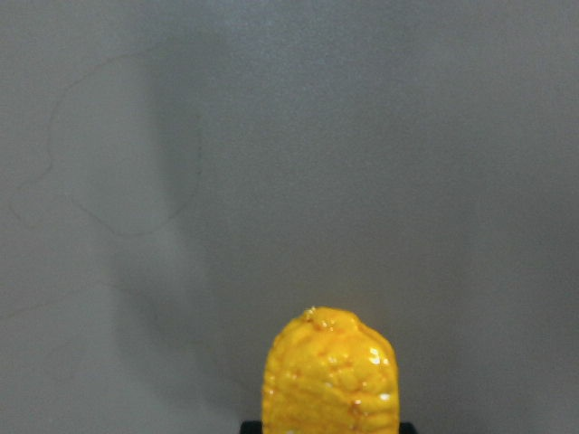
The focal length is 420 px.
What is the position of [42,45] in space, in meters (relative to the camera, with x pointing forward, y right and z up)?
(0.166, -0.099, 0.068)

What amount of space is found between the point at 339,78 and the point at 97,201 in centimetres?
10.9

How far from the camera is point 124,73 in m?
0.166

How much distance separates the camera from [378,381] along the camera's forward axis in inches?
5.23

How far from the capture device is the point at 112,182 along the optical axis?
16.9cm

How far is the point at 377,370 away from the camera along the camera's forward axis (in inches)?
5.28

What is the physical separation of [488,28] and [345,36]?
0.054 m

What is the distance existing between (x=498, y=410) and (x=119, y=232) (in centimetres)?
16.7

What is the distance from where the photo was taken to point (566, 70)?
6.24 inches

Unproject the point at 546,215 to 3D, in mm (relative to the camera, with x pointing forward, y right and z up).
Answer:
(161, 100, 0)

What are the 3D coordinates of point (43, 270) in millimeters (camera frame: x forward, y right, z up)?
(172, -101, -23)

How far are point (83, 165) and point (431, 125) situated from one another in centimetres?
13.9

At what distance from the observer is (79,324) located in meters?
0.172

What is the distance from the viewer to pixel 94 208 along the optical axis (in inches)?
6.68

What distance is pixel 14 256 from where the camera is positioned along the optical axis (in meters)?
0.172

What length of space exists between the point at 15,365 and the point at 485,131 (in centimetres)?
21.3

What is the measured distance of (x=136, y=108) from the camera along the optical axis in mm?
166

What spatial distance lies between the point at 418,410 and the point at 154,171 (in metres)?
0.142
